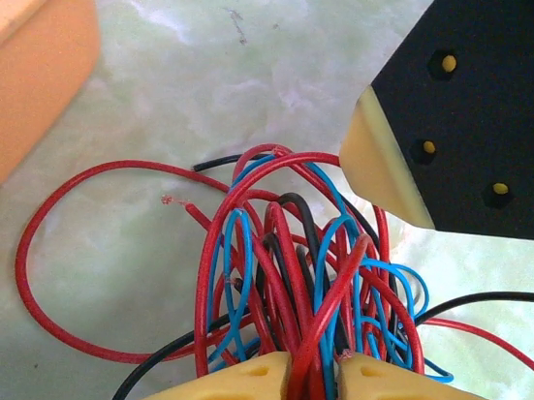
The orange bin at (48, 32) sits 5.2 inches from the gripper's fingertips.
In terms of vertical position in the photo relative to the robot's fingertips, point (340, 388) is further down.
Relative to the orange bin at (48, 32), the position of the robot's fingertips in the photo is lower.
